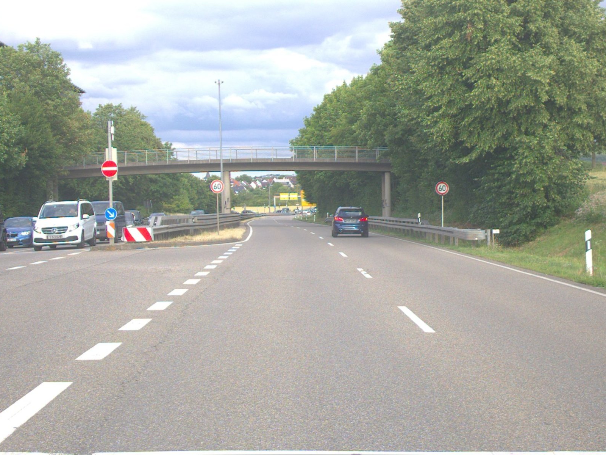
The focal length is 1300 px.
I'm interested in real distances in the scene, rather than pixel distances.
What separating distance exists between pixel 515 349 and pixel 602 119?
36.2 meters

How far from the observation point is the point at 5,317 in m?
17.8

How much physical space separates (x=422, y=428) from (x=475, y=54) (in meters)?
42.2

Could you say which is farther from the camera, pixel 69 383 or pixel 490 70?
pixel 490 70

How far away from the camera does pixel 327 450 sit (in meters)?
7.99

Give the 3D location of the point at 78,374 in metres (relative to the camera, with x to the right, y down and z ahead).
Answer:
(-2.01, 1.30, 11.61)

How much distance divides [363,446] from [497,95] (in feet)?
135

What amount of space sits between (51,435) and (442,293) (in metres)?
14.6

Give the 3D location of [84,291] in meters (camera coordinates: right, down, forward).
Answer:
(-3.87, 1.12, 22.99)

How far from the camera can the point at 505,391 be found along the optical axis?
10821 mm

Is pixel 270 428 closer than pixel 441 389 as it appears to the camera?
Yes

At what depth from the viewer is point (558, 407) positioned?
9.86 metres

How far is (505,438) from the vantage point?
854cm

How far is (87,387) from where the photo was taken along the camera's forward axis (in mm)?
10808

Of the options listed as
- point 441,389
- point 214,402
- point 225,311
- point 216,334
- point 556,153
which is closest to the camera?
point 214,402

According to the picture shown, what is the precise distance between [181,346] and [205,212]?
55285 millimetres

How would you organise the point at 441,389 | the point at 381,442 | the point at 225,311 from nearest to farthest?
the point at 381,442 → the point at 441,389 → the point at 225,311

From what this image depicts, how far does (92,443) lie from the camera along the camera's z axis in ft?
27.5

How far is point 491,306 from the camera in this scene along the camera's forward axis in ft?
64.6

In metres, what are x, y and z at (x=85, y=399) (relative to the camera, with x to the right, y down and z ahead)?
(-1.70, 1.33, 10.16)

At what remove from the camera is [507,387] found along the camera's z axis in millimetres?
10947

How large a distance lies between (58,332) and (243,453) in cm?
806

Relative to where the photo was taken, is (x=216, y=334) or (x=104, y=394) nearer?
(x=104, y=394)
